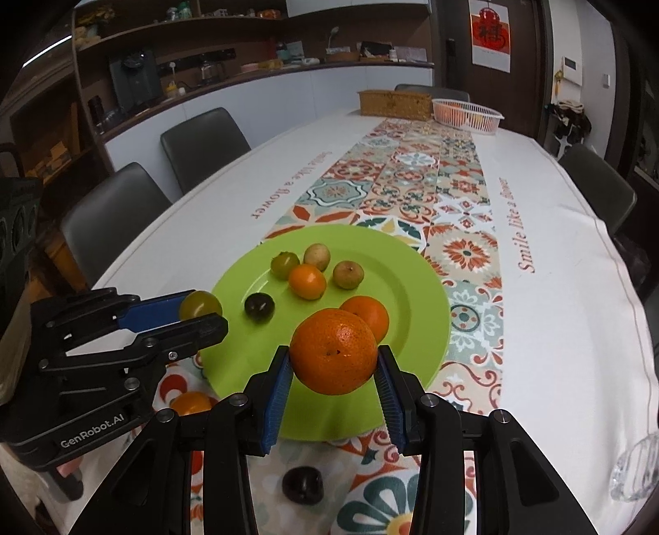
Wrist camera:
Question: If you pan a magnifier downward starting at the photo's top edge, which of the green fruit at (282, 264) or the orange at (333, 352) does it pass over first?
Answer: The green fruit

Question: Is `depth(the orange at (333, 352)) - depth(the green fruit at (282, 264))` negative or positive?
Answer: Negative

